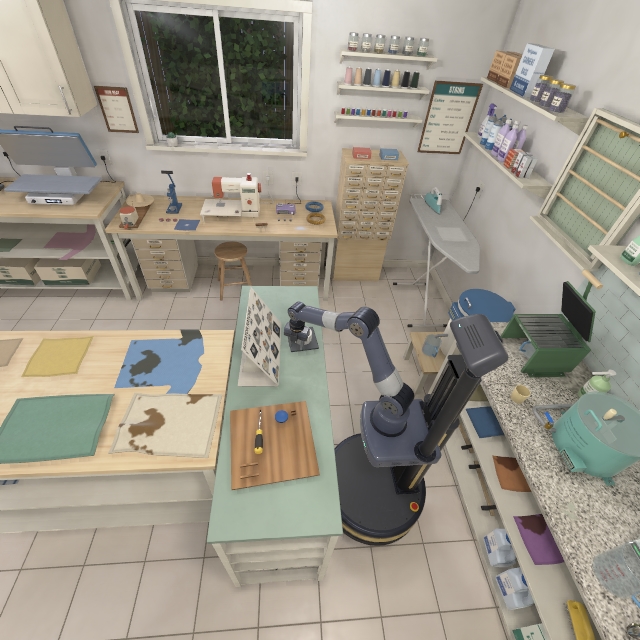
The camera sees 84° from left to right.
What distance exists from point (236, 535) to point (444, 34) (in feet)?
10.90

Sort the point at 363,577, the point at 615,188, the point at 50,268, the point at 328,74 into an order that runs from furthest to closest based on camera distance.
the point at 50,268 → the point at 328,74 → the point at 363,577 → the point at 615,188

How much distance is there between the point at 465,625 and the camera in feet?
5.82

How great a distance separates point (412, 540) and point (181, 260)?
275.6 cm

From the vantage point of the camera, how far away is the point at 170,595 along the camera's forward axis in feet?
5.84

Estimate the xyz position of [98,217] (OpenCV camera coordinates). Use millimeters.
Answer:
(-1687, -781, 2680)

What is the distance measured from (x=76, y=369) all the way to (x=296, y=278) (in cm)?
203.6

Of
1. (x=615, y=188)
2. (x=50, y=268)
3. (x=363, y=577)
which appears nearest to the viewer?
(x=615, y=188)

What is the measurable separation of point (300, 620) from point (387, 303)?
2.54m

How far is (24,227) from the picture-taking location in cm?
320.9

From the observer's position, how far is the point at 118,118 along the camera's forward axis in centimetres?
276.0

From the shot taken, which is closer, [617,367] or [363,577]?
[617,367]

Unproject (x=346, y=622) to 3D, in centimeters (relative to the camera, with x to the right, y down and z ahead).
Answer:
(13.2, 150.6, 175.2)

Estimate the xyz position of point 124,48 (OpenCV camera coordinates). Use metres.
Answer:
(-1.365, -1.896, 2.458)

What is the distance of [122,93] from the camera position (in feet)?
8.68

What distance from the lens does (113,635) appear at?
1.66 meters

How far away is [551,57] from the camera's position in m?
2.15

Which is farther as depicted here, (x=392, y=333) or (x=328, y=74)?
(x=392, y=333)

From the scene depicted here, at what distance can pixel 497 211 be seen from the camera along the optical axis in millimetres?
2707

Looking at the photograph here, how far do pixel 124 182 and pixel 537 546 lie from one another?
3.85 metres

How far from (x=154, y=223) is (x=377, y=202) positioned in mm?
1881

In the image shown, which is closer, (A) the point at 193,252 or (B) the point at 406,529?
(B) the point at 406,529

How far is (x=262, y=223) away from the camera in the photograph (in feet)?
9.53
